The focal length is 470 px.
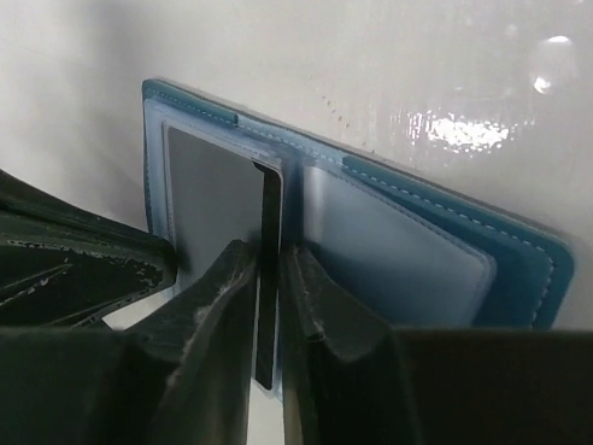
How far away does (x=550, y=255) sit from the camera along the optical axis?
0.096 m

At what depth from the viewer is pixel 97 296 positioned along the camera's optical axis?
0.176 metres

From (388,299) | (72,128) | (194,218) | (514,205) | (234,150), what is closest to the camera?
(514,205)

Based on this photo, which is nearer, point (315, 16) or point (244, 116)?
point (315, 16)

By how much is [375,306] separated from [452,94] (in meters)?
0.057

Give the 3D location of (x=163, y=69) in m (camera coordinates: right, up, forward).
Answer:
(-0.050, 0.058, 0.173)

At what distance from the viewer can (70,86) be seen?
9.29 inches

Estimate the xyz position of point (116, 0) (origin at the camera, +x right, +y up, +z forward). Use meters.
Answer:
(-0.073, 0.090, 0.183)

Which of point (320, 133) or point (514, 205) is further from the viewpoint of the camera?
point (320, 133)

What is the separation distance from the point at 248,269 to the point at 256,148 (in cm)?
4.1

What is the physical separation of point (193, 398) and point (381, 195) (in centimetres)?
7.8

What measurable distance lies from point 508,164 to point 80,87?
0.208m

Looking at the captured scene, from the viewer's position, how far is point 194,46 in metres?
0.157

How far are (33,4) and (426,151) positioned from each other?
0.237 m

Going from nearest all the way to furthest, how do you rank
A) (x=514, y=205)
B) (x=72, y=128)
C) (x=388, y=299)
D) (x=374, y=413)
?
1. (x=374, y=413)
2. (x=514, y=205)
3. (x=388, y=299)
4. (x=72, y=128)

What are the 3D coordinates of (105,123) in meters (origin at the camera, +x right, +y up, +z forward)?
(-0.092, 0.048, 0.221)

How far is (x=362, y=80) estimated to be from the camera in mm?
116

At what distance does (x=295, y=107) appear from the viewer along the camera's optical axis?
5.29 inches

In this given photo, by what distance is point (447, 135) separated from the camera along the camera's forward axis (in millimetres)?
106

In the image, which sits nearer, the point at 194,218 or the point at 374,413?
the point at 374,413

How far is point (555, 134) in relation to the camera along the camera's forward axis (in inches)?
3.58

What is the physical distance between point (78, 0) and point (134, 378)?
0.223 meters

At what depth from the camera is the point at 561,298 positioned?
9.7cm
